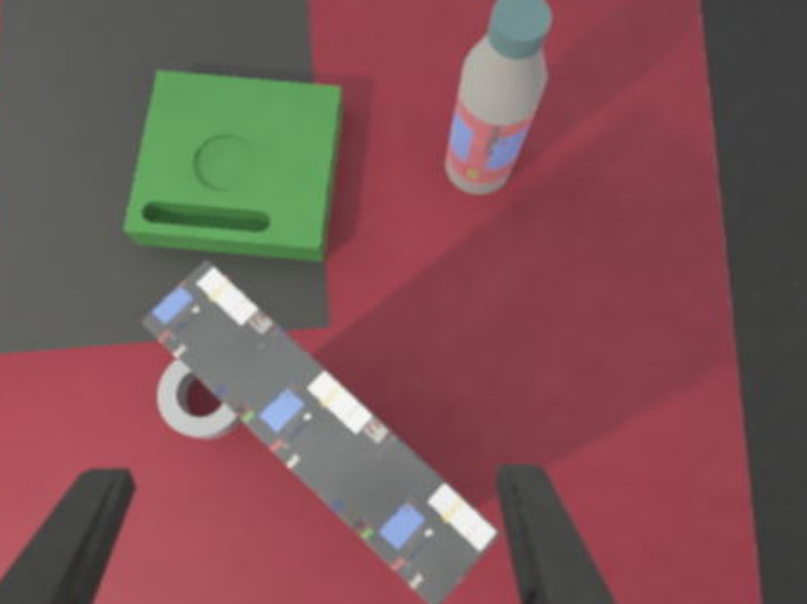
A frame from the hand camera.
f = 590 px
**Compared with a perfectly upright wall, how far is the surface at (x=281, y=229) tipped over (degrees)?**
Around 90 deg.

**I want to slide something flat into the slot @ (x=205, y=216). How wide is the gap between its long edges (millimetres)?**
Around 16 mm.

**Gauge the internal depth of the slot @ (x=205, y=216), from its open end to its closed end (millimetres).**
Around 19 mm.

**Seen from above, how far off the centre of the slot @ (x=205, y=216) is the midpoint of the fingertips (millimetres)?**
Around 205 mm.

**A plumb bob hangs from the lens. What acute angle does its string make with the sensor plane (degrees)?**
Around 72 deg.

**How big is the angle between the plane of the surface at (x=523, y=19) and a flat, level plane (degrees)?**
Around 0 deg.

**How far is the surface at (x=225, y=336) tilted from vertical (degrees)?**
Around 90 deg.

